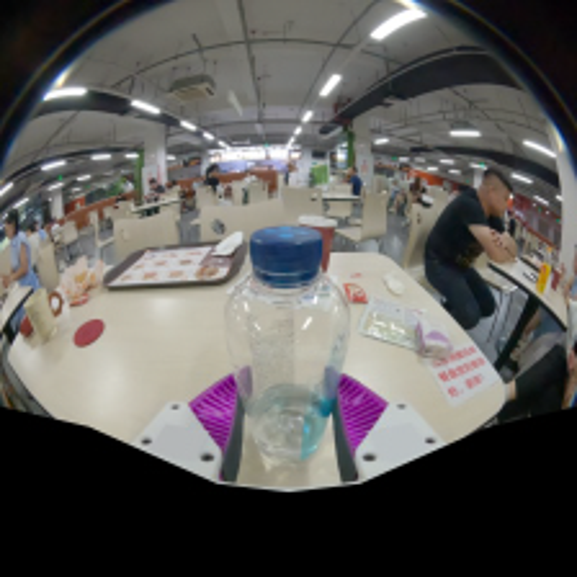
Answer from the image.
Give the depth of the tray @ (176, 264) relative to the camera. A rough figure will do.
58cm

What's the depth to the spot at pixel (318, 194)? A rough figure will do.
168cm

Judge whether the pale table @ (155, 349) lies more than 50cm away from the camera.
no

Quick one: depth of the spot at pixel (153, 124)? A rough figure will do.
427cm

